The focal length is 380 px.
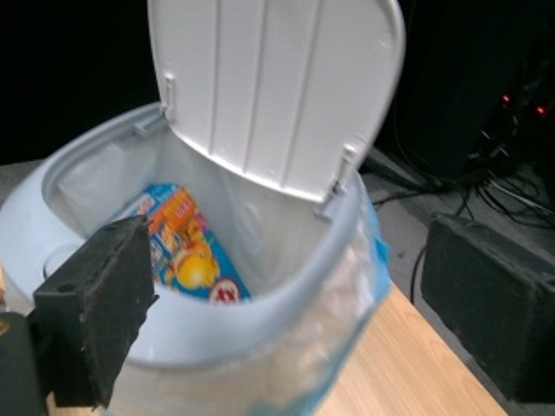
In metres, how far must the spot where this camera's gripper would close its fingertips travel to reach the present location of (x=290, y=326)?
0.09

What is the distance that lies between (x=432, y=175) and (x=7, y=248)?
1742 mm

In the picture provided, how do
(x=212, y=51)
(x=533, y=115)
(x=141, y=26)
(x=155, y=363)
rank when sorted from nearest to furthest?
(x=155, y=363), (x=212, y=51), (x=141, y=26), (x=533, y=115)

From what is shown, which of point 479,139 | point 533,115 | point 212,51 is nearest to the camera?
point 212,51

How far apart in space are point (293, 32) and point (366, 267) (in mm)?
145

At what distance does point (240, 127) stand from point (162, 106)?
0.07m

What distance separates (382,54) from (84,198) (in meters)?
0.21

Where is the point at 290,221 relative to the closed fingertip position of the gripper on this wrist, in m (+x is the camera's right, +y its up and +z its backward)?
(0.008, -0.004, -0.193)

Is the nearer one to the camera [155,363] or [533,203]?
[155,363]

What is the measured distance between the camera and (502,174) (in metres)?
1.87

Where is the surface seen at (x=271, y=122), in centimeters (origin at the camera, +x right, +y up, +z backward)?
(-0.4, 5.7, -25.0)

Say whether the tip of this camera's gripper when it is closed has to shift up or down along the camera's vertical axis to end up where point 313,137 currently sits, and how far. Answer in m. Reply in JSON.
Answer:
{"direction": "up", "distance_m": 0.051}

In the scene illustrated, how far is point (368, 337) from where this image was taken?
17.69 inches

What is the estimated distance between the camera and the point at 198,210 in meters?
0.33

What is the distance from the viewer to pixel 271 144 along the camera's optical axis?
0.851 ft

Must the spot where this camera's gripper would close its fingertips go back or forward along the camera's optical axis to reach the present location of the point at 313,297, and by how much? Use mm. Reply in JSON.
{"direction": "forward", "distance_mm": 78}

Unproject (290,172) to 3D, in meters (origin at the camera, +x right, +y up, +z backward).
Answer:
(0.008, 0.025, -0.263)

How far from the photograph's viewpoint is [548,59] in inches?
64.50

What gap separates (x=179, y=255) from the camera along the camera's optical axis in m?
0.31

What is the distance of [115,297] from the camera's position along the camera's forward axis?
0.07 meters

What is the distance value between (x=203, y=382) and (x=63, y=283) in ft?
0.40

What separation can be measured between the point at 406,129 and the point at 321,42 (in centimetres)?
159.3

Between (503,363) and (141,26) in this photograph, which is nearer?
(503,363)

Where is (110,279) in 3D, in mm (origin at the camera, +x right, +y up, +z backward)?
(-32, -14, -71)

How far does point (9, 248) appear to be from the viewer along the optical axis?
0.18 meters

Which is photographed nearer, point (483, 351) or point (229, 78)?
point (483, 351)

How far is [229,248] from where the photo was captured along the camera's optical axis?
356mm
